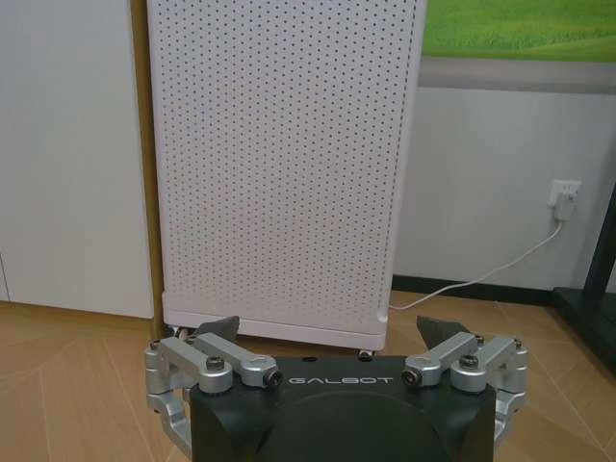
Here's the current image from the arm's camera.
Say the depth of the surface at x=250, y=215.
85.6 centimeters
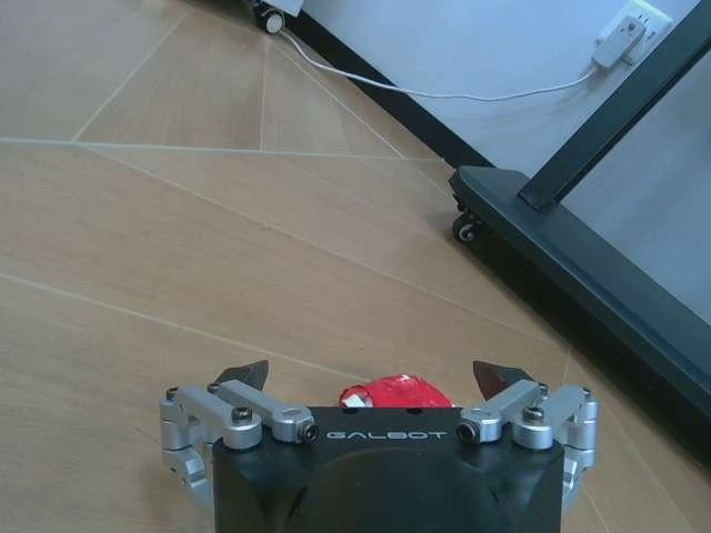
Say the depth of the surface at x=666, y=505.
39.6 centimeters
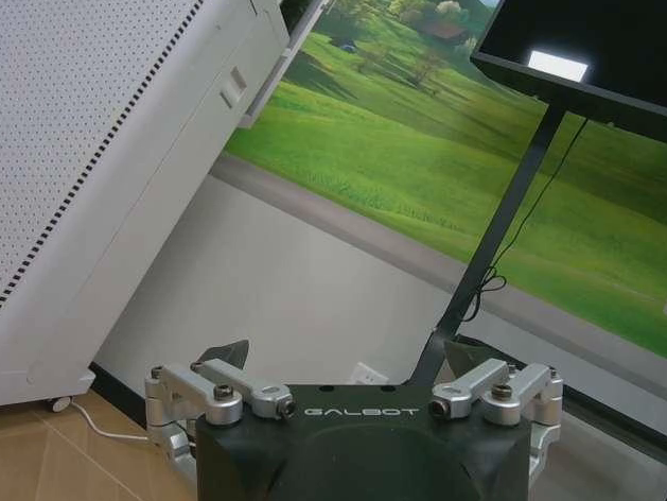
Say the depth of the surface at x=341, y=343.
106.1 centimeters
